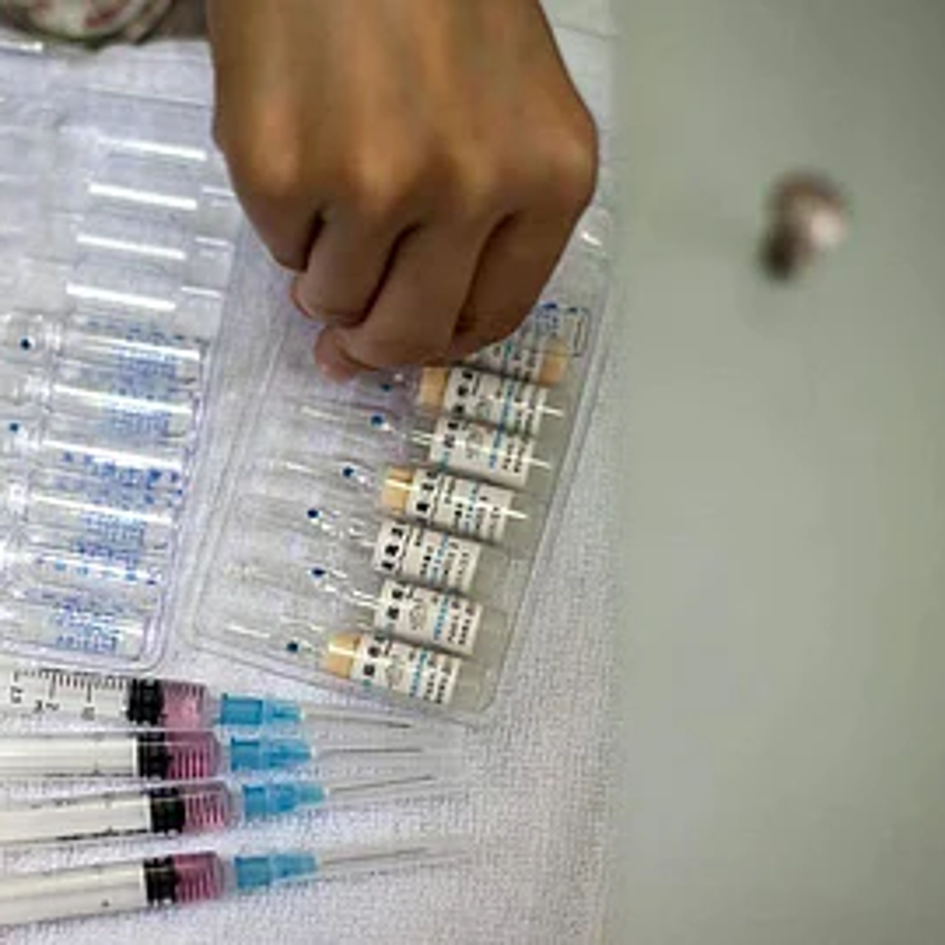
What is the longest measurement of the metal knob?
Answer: 1.1 inches end to end.
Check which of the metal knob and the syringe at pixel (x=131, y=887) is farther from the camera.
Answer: The metal knob is farther.
